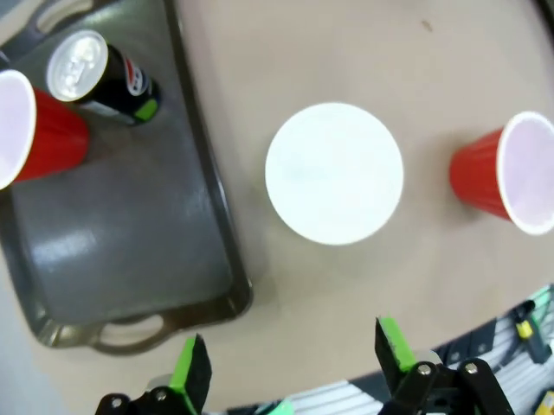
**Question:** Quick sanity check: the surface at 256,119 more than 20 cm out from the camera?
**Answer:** yes

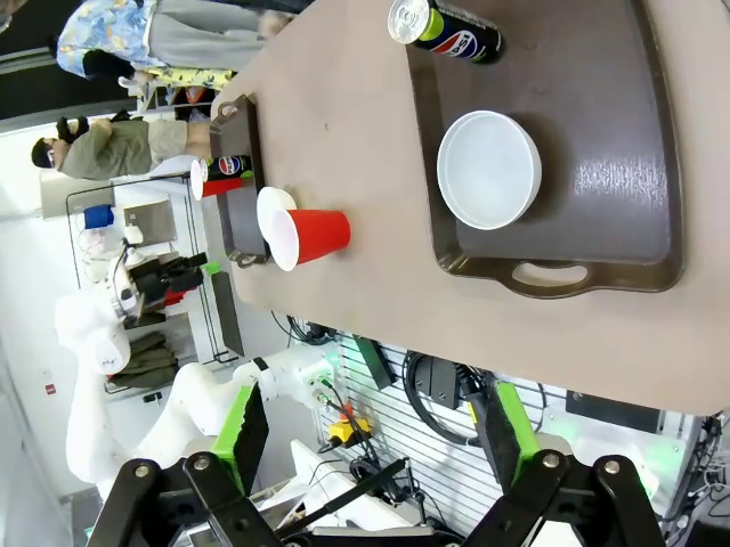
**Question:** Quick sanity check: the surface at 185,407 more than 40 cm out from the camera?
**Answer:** yes

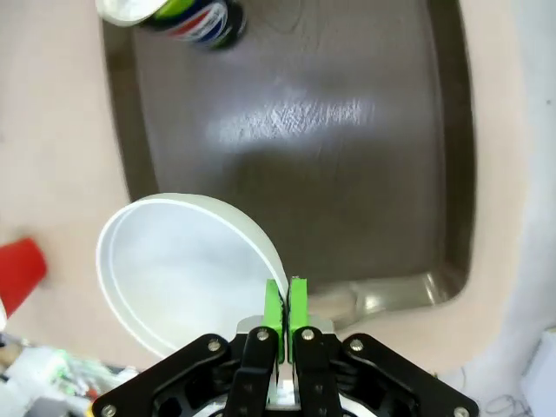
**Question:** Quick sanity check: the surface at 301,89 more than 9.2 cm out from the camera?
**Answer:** yes

